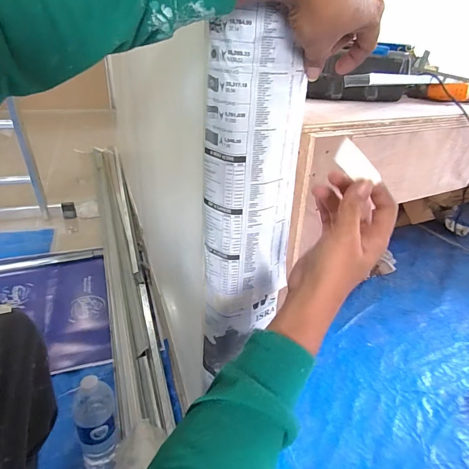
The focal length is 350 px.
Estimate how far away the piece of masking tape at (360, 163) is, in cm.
34.8
